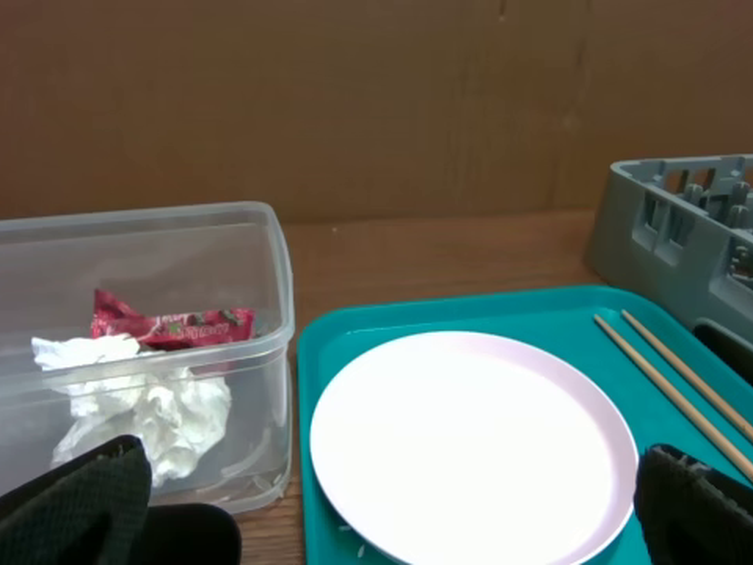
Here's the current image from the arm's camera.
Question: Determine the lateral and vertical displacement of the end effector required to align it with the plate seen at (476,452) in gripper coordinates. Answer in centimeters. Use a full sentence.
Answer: To line the gripper up with the plate seen at (476,452) in its own frame, it should move 4.8 centimeters to the right and 15.1 centimeters down.

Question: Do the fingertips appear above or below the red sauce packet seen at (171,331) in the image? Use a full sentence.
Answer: The fingertips appear below the red sauce packet seen at (171,331) in the image.

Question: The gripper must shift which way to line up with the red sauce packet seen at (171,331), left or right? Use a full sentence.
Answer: From the hand's current position, the red sauce packet seen at (171,331) is to the left.

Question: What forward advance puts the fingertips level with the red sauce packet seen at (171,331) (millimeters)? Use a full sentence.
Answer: The along-axis distance from the fingertips to the red sauce packet seen at (171,331) works out to 221 millimeters.

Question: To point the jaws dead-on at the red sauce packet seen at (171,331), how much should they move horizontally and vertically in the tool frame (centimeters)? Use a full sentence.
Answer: Aligning the claw with the red sauce packet seen at (171,331) in the tool frame takes 15.0 centimeters to the left and 10.7 centimeters down.

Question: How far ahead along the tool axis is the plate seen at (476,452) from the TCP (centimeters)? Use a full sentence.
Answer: The along-axis distance from the fingertips to the plate seen at (476,452) works out to 15.7 centimeters.

